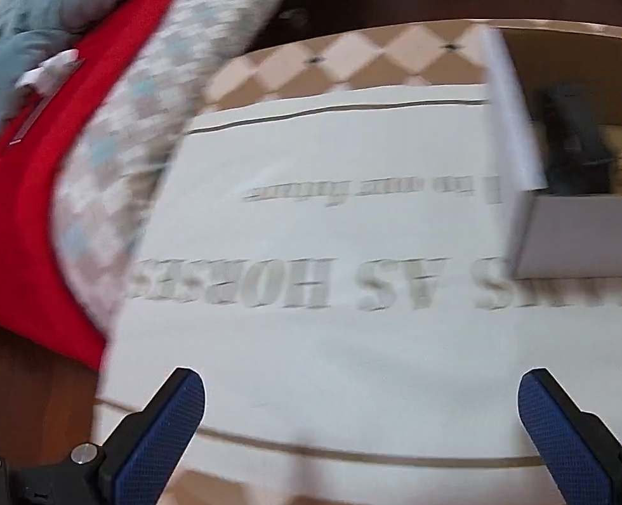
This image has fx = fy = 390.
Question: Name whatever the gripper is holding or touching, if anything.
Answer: Nothing; it is empty.

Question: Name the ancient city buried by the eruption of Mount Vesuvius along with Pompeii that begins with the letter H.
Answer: Herculaneum

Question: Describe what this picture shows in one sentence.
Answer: A gripper's two blue-padded fingers are over a table covered with a printed white and brown cloth, with an open box holding a dark object on the right and red and patterned fabric on the left.

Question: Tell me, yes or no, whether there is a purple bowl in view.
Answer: No, there is no purple bowl in view.

Question: From the camera, how far is the point seen at (59, 132)? I need it in cm. Tell me briefly.
Answer: That's 32.2 centimetres.

Question: Tell me the distance between the camera and the spot at pixel (594, 245). I need it in cm. Tell me briefly.
Answer: Its depth is about 13.6 centimetres.

Question: Say which is more distant from the camera: the white cloth seen at (357, 335) or the spot at pixel (240, 90). Tell me briefly.
Answer: The spot at pixel (240, 90) is further.

